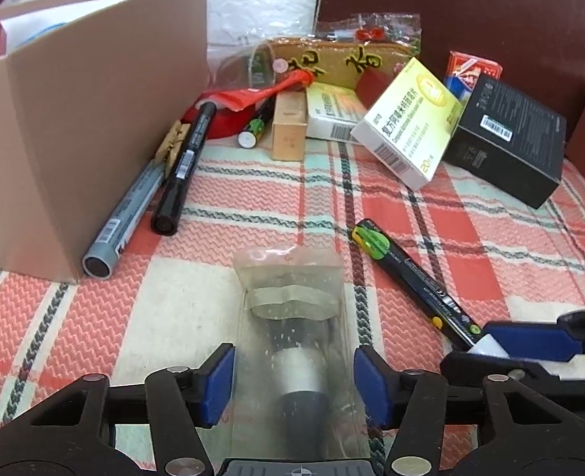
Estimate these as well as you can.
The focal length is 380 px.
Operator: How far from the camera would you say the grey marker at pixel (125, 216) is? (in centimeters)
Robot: 19.5 cm.
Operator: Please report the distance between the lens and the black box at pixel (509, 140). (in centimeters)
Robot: 27.5 cm.
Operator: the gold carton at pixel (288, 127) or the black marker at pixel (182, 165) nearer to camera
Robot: The black marker.
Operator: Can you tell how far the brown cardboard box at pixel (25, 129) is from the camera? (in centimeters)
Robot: 11.3 cm.
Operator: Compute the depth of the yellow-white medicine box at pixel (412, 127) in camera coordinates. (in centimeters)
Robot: 27.3 cm.
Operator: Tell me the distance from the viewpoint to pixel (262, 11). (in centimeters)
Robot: 37.3 cm.
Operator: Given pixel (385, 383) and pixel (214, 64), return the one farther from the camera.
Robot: Pixel (214, 64).
